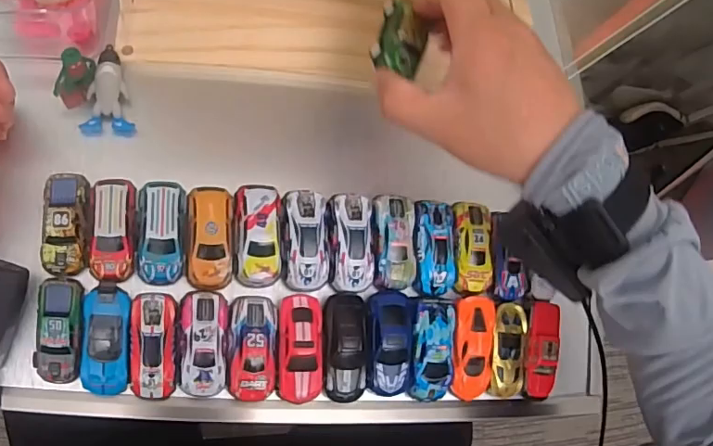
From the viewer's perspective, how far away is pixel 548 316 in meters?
0.41

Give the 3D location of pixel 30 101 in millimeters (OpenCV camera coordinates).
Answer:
(-218, -90, 341)

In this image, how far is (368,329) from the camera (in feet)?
1.21

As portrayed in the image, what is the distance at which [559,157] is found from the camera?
29.0 cm

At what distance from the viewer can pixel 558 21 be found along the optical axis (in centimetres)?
50.2

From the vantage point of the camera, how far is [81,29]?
330 millimetres

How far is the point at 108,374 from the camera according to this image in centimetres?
31.3

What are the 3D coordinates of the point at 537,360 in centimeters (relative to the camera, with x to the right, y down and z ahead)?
(13.7, 9.6, 39.9)

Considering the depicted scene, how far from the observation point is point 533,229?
327mm

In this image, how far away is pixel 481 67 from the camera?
11.41 inches

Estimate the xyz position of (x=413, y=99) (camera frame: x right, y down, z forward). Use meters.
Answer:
(0.033, -0.067, 0.309)

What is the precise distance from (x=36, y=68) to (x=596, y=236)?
1.212 ft

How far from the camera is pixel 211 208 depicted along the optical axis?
1.130ft
